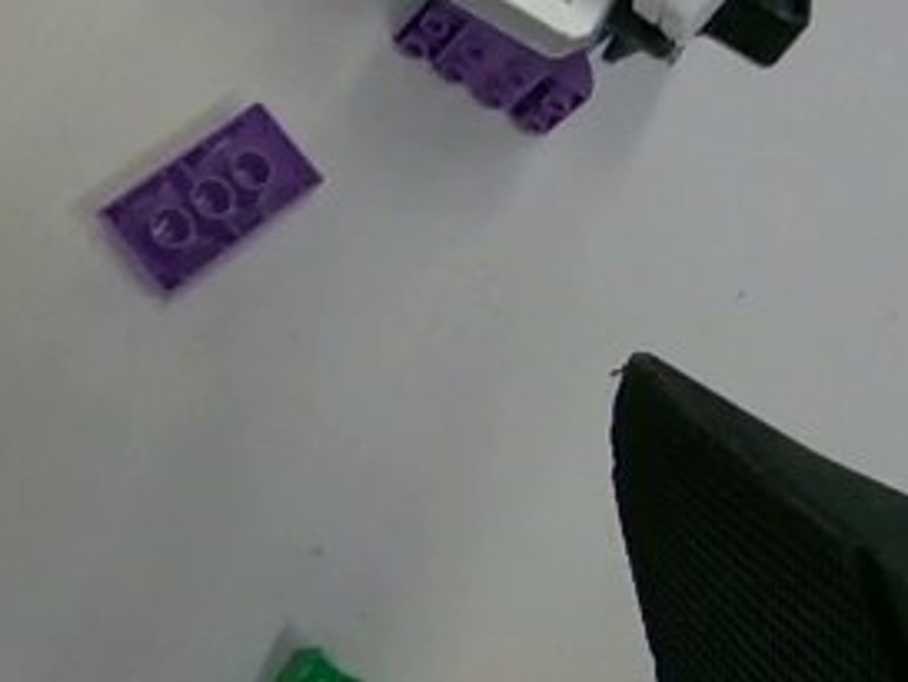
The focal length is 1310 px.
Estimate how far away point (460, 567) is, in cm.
38.7
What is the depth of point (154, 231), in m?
0.370
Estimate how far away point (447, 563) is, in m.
0.386
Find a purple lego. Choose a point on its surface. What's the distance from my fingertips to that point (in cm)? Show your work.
Where the fingertips would meet: at (229, 372), depth ≈ 14.9 cm
Purple lego: at (244, 174), depth ≈ 39.3 cm
Ahead = object depth − fingertip depth = 39.3 − 14.9 = 24.4 cm
Right of the fingertips ≈ -0.5 cm
Down from the fingertips ≈ -3.1 cm
Total distance = √(ahead² + right² + down²) = √(24.4² + (-0.5)² + (-3.1)²) = 24.6 cm
